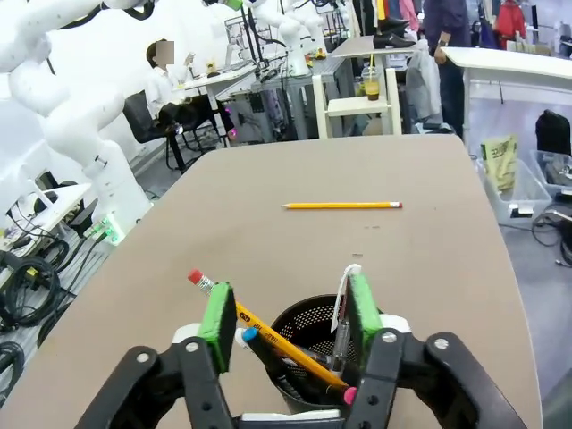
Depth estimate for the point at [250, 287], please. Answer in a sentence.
Relative to the camera, the point at [250, 287] sits at a depth of 14.9 in.
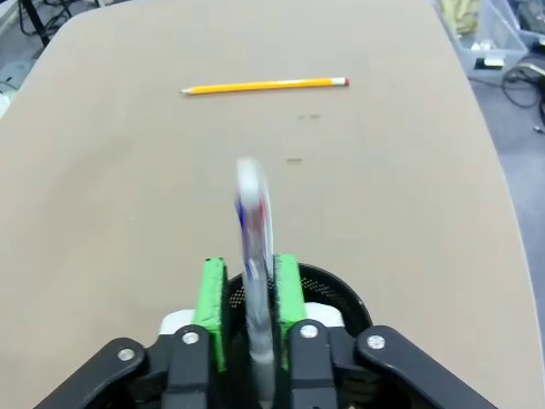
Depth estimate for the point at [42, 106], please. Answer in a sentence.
Relative to the camera, the point at [42, 106] sits at a depth of 18.2 in.
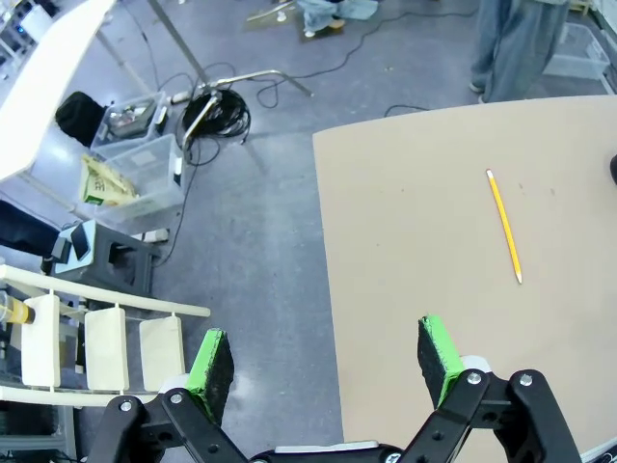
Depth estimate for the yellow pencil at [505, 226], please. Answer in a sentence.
Relative to the camera, the yellow pencil at [505, 226] sits at a depth of 17.8 in.
